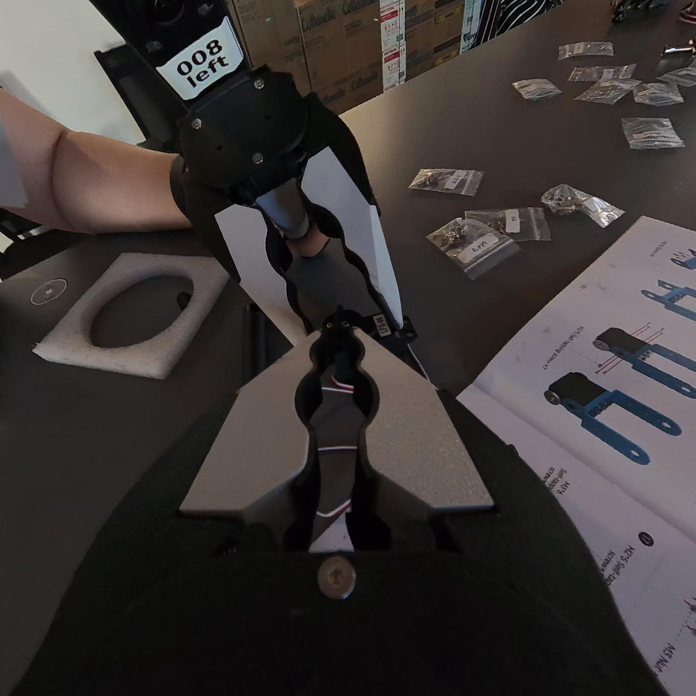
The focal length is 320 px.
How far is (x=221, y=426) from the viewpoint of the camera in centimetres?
8.2

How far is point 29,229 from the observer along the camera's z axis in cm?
169.8

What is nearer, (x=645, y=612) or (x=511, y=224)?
(x=645, y=612)

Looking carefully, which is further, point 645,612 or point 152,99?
point 152,99

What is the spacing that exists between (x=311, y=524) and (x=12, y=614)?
15.3cm

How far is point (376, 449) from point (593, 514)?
131 mm

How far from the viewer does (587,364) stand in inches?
6.82

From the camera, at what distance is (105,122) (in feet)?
5.650

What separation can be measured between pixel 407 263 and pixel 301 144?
117 millimetres

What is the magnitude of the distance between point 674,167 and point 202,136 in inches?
14.62

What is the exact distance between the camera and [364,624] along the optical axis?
44mm

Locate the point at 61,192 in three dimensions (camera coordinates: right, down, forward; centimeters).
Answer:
(-27.8, -15.0, 30.7)

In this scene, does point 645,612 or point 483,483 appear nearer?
point 483,483

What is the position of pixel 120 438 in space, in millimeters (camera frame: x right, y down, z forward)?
(-145, 59, 197)

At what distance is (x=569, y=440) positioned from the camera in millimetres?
159

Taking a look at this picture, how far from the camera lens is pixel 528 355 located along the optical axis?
0.599 ft

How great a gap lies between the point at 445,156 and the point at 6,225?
2327 millimetres

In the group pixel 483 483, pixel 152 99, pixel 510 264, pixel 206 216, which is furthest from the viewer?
pixel 152 99

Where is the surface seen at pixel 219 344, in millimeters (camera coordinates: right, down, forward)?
(-95, -2, 233)

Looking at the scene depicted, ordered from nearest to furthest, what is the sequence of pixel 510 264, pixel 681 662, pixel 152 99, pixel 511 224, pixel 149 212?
pixel 681 662, pixel 510 264, pixel 511 224, pixel 149 212, pixel 152 99

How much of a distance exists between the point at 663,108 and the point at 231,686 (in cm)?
53.3

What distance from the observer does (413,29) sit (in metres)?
2.646

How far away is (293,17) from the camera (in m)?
2.094
